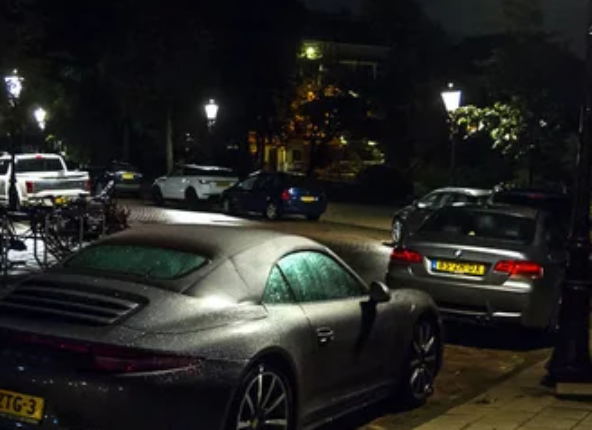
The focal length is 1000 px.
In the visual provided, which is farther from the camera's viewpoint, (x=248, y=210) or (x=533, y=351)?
(x=248, y=210)

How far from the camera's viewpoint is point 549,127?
36307mm

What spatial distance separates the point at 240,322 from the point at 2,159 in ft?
89.9

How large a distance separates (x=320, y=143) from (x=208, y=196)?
10.7 meters

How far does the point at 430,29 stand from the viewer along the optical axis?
194 ft

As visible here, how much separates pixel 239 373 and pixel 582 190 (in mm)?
4502

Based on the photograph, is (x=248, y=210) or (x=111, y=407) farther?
(x=248, y=210)

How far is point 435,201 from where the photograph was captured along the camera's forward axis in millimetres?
22415

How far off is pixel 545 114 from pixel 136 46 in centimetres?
2080

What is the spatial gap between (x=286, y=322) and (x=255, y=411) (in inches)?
23.2

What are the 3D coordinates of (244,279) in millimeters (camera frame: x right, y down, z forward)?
(-314, 390, 6157)

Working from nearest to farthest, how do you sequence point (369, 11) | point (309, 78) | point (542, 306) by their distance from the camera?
1. point (542, 306)
2. point (309, 78)
3. point (369, 11)

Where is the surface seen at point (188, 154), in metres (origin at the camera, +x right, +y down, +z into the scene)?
(-5.75, -3.25, 53.82)

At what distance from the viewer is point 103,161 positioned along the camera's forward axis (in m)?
56.7

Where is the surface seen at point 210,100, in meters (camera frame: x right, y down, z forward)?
(-3.69, -4.94, 43.09)

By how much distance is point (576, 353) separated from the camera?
8.63m

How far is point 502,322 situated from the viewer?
34.4 ft

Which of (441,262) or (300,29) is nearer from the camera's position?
(441,262)

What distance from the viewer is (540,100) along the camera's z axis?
3627cm

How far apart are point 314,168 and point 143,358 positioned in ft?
142

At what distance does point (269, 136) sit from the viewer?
48.4 meters

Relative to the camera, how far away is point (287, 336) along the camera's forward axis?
608 cm

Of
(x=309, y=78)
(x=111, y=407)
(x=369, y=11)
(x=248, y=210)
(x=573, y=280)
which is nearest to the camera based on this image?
(x=111, y=407)
